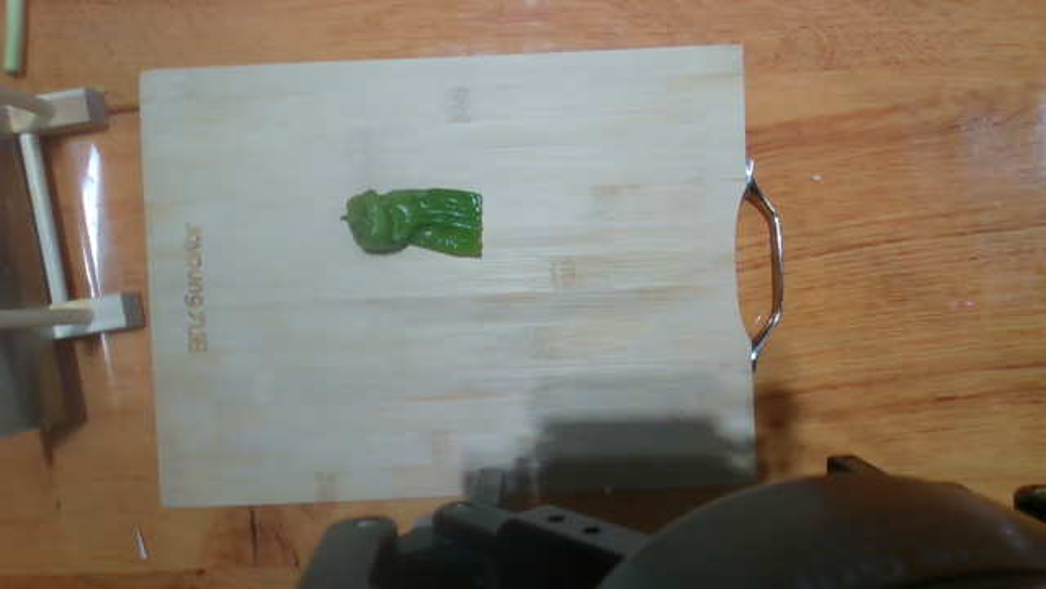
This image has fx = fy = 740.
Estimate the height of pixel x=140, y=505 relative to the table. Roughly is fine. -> 0.00 meters
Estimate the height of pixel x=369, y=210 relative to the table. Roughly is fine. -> 0.04 meters
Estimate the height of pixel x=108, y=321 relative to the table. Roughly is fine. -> 0.02 meters
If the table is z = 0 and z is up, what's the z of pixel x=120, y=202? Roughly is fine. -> 0.00 meters
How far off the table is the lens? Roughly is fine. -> 0.43 meters
